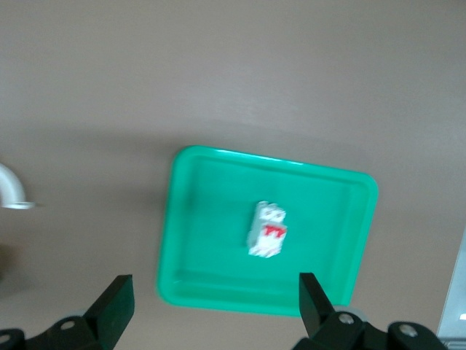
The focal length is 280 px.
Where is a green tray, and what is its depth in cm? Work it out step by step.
Pixel: (207, 270)
Opposite edges: (164, 222), (362, 250)
Span in pixels = sqrt((362 - 164)^2 + (250 - 222)^2) = 200 px
True span ≈ 33.0 cm
Depth = focal length * true span / span in pixels = 280 * 33.0 / 200 = 46.2 cm
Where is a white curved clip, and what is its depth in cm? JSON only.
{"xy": [12, 192], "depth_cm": 40.9}
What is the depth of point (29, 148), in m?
0.418
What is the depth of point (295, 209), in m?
0.477
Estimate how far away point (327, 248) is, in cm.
49.5
